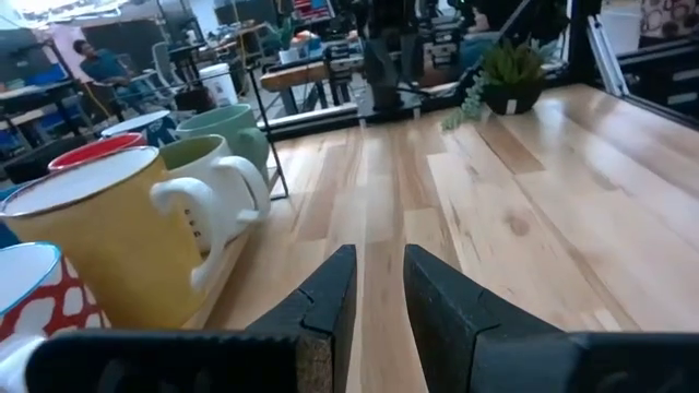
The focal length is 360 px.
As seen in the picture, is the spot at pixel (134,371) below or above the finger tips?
below
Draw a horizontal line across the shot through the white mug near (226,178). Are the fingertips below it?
yes
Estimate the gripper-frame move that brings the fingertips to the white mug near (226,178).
left: 12.5 cm, then down: 3.6 cm, then forward: 21.1 cm
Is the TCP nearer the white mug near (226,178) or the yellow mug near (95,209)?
yellow mug
